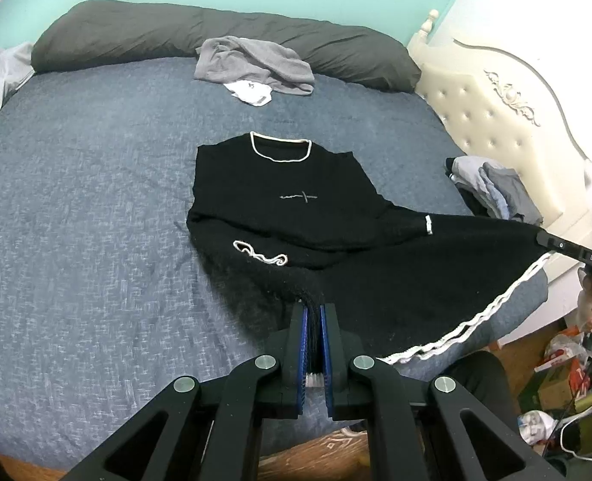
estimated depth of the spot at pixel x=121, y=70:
623 millimeters
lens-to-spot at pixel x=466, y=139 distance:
1002 millimeters
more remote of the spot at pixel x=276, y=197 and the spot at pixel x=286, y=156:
The spot at pixel x=286, y=156
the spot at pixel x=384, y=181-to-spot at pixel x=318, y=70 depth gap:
272 millimeters
